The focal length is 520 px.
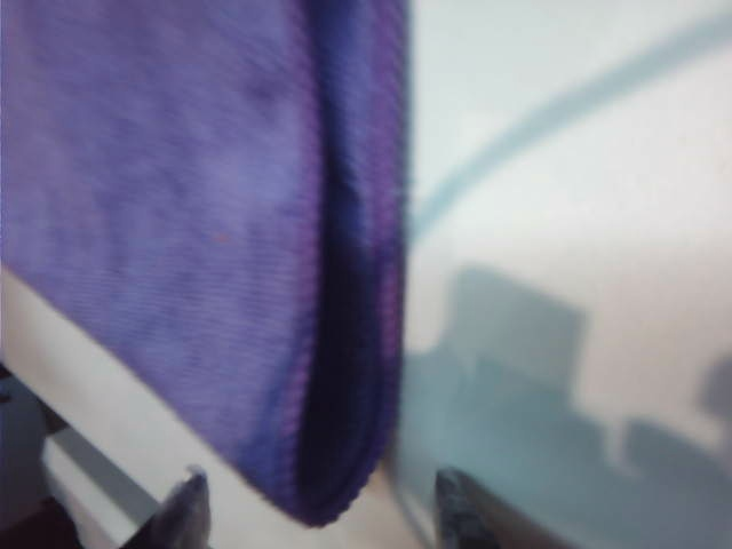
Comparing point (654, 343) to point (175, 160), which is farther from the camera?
point (175, 160)

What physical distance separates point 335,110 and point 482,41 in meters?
0.03

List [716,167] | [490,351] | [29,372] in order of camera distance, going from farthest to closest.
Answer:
[29,372]
[490,351]
[716,167]

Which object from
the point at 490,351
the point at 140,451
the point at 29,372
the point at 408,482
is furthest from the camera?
the point at 29,372

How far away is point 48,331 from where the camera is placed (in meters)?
0.29

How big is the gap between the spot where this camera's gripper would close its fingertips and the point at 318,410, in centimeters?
1.9

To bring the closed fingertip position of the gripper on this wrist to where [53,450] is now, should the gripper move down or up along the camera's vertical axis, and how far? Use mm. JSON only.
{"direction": "down", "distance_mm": 103}

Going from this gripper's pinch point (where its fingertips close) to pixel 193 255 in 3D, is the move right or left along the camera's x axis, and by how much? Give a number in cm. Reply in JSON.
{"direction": "left", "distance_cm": 3.7}

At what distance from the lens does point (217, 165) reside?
11.7 cm

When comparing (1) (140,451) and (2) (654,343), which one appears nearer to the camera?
(2) (654,343)

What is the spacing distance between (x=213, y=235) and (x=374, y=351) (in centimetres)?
5.0

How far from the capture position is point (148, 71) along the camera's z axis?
0.13m

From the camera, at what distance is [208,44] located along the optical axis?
10.7cm

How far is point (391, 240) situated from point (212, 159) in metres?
0.05

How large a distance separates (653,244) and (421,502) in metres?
0.08

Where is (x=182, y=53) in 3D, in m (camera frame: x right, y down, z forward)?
(-0.042, -0.048, 0.115)

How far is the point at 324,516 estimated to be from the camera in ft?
0.36

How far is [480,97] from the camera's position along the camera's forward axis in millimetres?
77

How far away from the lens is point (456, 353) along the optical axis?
0.312 feet

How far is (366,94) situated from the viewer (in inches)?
3.44

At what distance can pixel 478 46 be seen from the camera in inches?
2.96

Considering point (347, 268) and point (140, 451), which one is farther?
point (140, 451)

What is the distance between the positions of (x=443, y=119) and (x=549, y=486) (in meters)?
0.06

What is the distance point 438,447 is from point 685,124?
7.3 centimetres

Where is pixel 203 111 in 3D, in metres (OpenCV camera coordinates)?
(-0.038, -0.036, 0.116)

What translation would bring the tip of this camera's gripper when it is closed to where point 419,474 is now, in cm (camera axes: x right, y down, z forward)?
(1.9, 0.6, 1.7)

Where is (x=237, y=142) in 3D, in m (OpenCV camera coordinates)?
(-0.029, -0.028, 0.110)
